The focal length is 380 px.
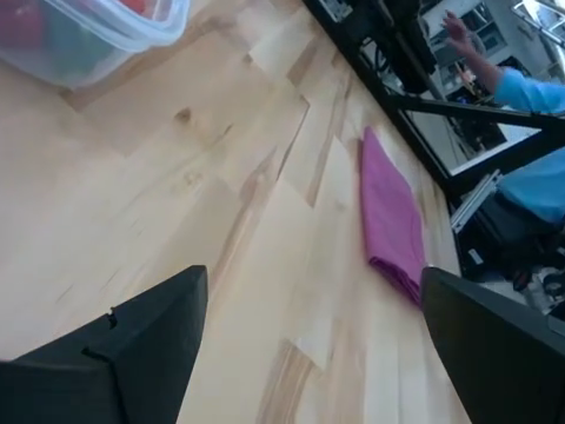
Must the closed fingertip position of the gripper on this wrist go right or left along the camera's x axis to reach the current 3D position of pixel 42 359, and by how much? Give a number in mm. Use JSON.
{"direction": "left", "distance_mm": 46}

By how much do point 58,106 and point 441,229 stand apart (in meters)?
0.523

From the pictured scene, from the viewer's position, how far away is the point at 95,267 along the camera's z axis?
0.493 ft

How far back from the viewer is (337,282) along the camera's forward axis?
0.282m

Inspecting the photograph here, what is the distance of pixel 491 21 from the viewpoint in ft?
11.116

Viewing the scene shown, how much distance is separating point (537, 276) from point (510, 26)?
3.466 meters

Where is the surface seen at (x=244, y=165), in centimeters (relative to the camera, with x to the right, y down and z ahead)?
(-2.6, -3.2, 25.9)

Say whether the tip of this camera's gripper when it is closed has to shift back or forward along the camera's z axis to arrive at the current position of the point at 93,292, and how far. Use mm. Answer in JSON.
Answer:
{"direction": "forward", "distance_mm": 36}

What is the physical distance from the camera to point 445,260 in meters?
0.509

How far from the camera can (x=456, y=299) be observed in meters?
0.088

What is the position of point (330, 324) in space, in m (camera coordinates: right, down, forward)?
(0.032, 0.075, 0.252)

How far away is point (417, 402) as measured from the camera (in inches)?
11.50

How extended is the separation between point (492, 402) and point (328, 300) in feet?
0.621

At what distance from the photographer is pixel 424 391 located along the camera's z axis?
0.308 m

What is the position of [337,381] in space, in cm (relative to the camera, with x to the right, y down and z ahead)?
(3.4, 10.4, 23.2)

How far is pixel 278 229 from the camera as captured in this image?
0.256 meters

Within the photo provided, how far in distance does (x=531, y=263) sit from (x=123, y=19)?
33.04 inches

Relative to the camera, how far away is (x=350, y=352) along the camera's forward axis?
0.836ft

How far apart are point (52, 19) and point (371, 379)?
26.5 centimetres

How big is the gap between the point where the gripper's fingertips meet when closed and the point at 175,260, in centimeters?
9.5

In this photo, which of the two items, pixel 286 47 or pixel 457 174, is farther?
pixel 457 174

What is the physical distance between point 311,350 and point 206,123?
0.514 feet

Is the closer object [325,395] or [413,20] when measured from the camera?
[325,395]

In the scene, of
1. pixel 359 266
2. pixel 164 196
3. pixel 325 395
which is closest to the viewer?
pixel 164 196

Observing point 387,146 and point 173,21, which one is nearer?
point 173,21

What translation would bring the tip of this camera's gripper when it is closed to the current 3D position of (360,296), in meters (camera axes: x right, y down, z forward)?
(0.052, 0.046, 0.190)

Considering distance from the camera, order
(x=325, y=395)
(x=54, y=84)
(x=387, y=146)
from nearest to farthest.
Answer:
1. (x=54, y=84)
2. (x=325, y=395)
3. (x=387, y=146)
